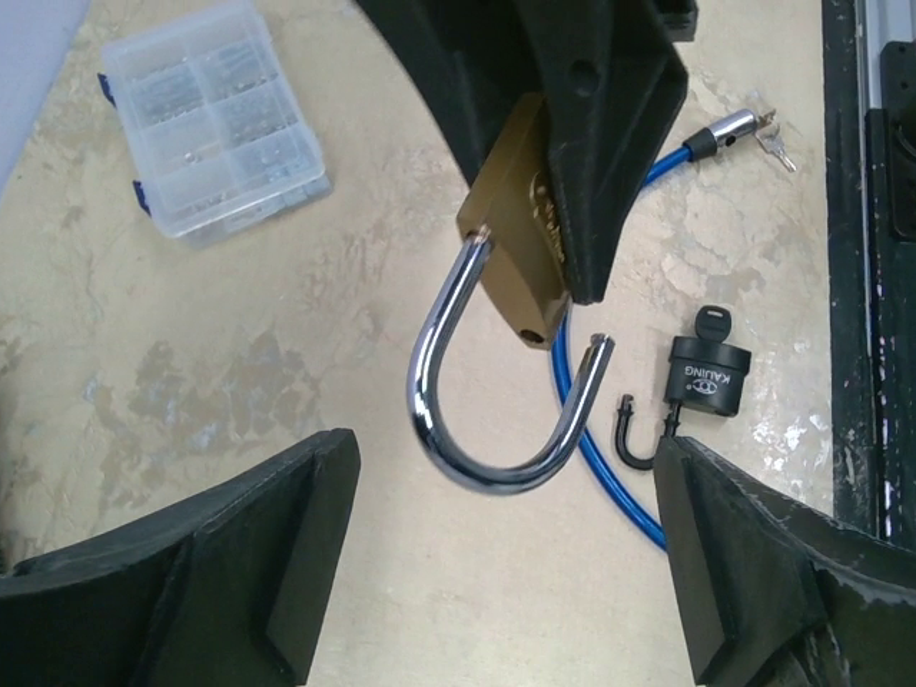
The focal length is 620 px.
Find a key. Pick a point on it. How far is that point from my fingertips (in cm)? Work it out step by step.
Where the fingertips would meet: at (505, 448), depth ≈ 14.8 cm
Key: at (770, 132), depth ≈ 53.6 cm
Forward = object depth - fingertip depth = 53.6 - 14.8 = 38.8 cm
Right of the fingertips ≈ 21.2 cm
Down from the fingertips ≈ -21.1 cm
Total distance = sqrt(forward^2 + right^2 + down^2) = sqrt(38.8^2 + 21.2^2 + (-21.1)^2) = 49.0 cm
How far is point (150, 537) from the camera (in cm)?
8.2
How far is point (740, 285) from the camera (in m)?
0.492
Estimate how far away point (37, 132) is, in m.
0.550
